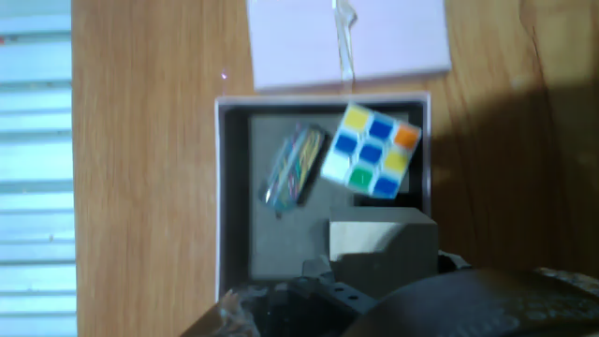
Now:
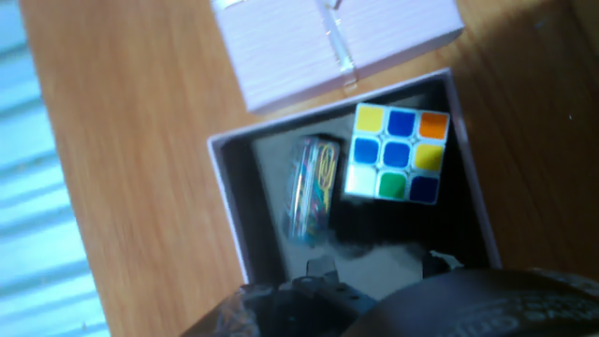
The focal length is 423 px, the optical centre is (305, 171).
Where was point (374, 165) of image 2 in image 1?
[350, 157]
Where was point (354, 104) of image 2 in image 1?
[345, 105]
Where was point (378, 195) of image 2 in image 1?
[348, 182]
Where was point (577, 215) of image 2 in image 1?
[504, 247]
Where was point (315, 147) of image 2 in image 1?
[304, 132]
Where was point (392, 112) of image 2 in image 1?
[375, 118]
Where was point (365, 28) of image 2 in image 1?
[371, 45]
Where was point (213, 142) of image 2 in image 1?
[220, 105]
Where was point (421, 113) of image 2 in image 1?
[399, 123]
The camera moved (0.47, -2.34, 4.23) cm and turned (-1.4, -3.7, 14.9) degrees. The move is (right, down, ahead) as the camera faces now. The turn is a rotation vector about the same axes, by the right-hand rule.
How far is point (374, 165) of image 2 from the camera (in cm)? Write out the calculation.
Match in image 1: (350, 157)
Lens distortion: small
Corrected for the turn = (350, 157) rotated by (1.4, 3.7, -14.9) degrees = (371, 132)
Disparity in y = 132 - 165 = -33 px
Pixels from centre = 132 - 171 = -39 px
Depth = (focal length * move down - pixels from centre * move ahead) / disparity = (423 * (-2.34) - (-39) * 4.23) / (-33) = (-989.82 - (-164.97)) / (-33) = -824.85 / (-33) = 25.0 cm
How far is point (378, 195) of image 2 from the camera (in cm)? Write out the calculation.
Match in image 1: (348, 182)
Lens distortion: small
Corrected for the turn = (348, 182) rotated by (1.4, 3.7, -14.9) degrees = (376, 157)
Disparity in y = 157 - 195 = -38 px
Pixels from centre = 157 - 171 = -14 px
Depth = (focal length * move down - pixels from centre * move ahead) / disparity = (423 * (-2.34) - (-14) * 4.23) / (-38) = (-989.82 - (-59.22)) / (-38) = -930.6 / (-38) = 24.5 cm
